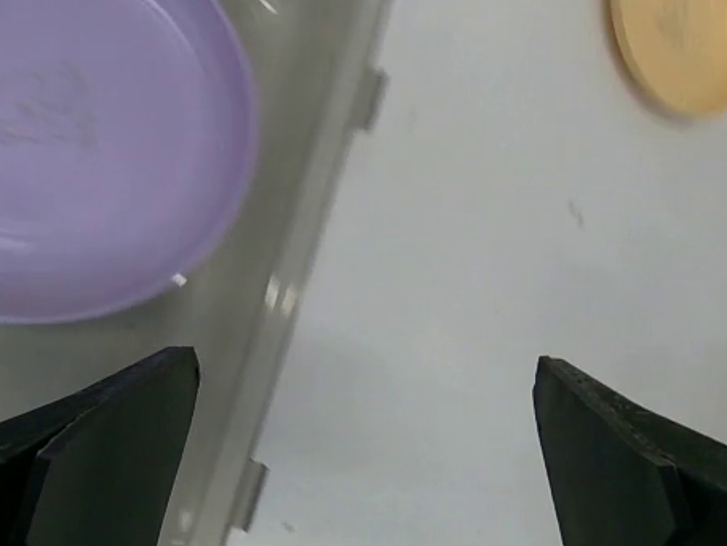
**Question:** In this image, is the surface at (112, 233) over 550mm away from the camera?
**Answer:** No.

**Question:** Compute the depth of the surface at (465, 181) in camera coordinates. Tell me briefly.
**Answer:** About 469mm from the camera.

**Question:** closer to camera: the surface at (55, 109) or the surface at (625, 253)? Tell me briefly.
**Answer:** I'd say the surface at (55, 109).

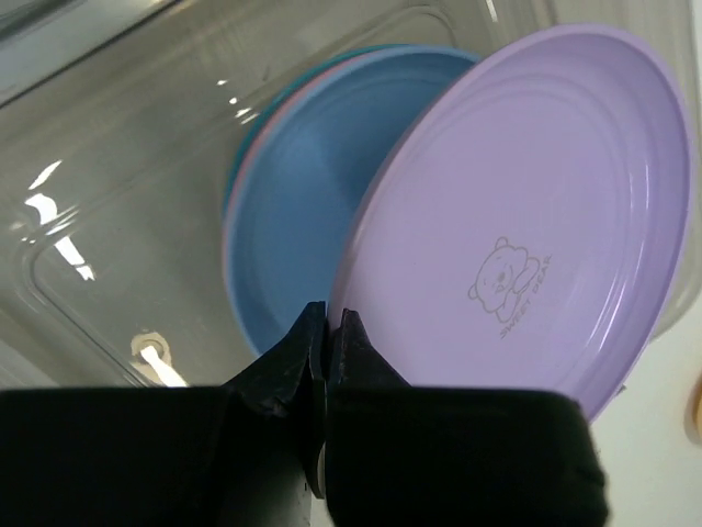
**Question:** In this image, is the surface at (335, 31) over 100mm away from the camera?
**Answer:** Yes.

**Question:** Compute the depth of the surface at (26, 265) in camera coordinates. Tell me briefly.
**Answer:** About 238mm from the camera.

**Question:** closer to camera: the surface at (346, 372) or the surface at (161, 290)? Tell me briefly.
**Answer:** I'd say the surface at (346, 372).

